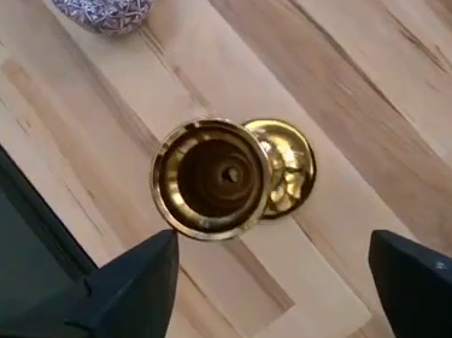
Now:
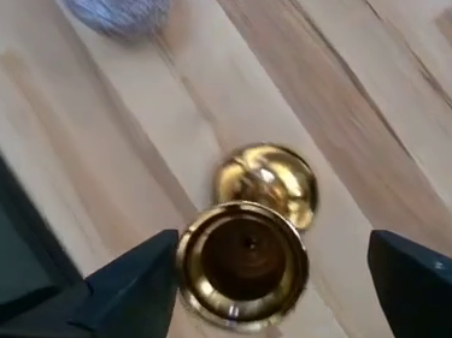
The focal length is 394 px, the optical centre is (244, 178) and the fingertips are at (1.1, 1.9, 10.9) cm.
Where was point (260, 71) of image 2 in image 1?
[247, 51]
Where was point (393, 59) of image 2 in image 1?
[372, 23]
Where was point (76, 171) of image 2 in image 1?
[82, 167]
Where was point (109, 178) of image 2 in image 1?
[113, 171]
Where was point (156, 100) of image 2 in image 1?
[150, 90]
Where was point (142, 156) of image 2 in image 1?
[144, 147]
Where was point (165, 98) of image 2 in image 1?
[159, 88]
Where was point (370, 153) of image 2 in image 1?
[360, 115]
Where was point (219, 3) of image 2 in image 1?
out of view
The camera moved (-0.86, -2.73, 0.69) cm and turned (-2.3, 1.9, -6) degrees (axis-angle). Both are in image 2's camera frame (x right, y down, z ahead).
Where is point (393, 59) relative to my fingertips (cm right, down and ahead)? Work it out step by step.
Match in image 1: (372, 23)
Lens distortion: small
With the camera's turn undone = (372, 23) rotated by (2.3, -1.9, 6) degrees = (376, 20)
Parallax in y = 20 - 59 = -39 px
Pixels from centre = 20 - 178 = -158 px
Depth = (focal length · move down - pixels from centre · move ahead) / parallax = (394 · (-2.73) - (-158) · 0.69) / (-39) = (-1075.62 - (-109.02)) / (-39) = -966.6 / (-39) = 24.8 cm
Right of the camera = (x - centre x) · depth / focal length = (393 - 244) · 24.8 / 394 = 9.4 cm
Down from the camera = (y - centre y) · depth / focal length = (59 - 178) · 24.8 / 394 = -7.5 cm
From the fingertips = (right, down, depth) - fingertips = (9.4, -7.5, 24.8) - (1.1, 1.9, 10.9) = (8.3, -9.4, 13.9) cm
If I closed now, would that point be between the fingertips? no
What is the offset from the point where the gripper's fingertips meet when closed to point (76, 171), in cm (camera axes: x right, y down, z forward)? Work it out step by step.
Match in image 1: (82, 167)
Lens distortion: small
With the camera's turn undone = (82, 167) rotated by (2.3, -1.9, 6) degrees = (69, 133)
Parallax in y = 133 - 171 = -38 px
Pixels from centre = 133 - 178 = -45 px
Depth = (focal length · move down - pixels from centre · move ahead) / parallax = (394 · (-2.73) - (-45) · 0.69) / (-38) = (-1075.62 - (-31.05)) / (-38) = -1044.57 / (-38) = 27.5 cm
Right of the camera = (x - centre x) · depth / focal length = (76 - 244) · 27.5 / 394 = -11.7 cm
Down from the camera = (y - centre y) · depth / focal length = (171 - 178) · 27.5 / 394 = -0.5 cm
From the fingertips = (right, down, depth) - fingertips = (-11.7, -0.5, 27.5) - (1.1, 1.9, 10.9) = (-12.8, -2.4, 16.6) cm
If I closed now, would that point be between the fingertips? no
